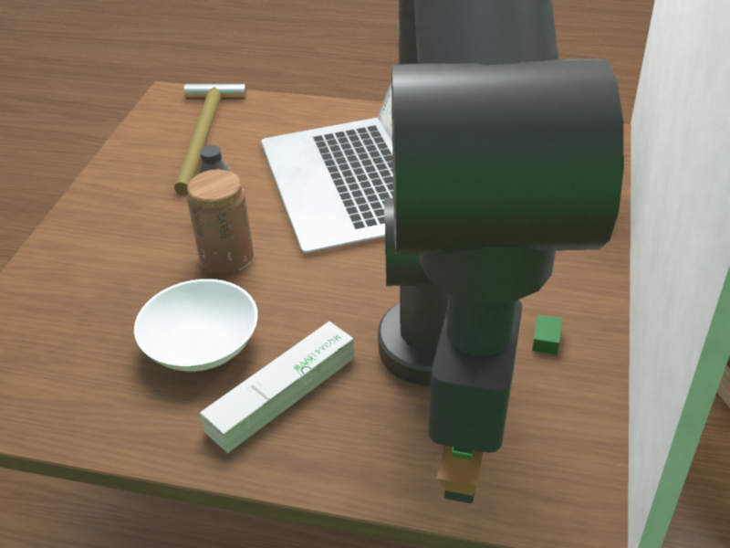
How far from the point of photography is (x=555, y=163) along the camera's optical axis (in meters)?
0.42

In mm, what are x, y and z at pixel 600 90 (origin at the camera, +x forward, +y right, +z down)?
(423, 114, -88)

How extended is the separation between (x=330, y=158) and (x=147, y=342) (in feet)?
1.56

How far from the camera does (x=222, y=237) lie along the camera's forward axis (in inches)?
46.72

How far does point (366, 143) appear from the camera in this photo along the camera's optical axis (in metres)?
1.45

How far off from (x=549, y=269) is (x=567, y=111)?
10.5 cm

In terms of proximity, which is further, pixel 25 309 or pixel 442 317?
pixel 25 309

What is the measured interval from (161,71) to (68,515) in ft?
6.07

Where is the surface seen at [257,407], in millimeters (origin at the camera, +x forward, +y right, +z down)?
(1007, -124, 154)

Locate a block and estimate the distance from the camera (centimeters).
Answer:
[547, 334], 109.9 centimeters

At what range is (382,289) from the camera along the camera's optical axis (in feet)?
3.95

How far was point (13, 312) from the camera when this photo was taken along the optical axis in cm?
119.3

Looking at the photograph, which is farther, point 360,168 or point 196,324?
point 360,168

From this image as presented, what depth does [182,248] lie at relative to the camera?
4.212ft

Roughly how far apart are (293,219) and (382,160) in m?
0.20

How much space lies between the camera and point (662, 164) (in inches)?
39.90

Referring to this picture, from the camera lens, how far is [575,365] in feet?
3.57

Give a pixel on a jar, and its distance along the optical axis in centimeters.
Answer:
(220, 221), 116.9 centimeters

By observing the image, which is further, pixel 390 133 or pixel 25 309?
pixel 390 133
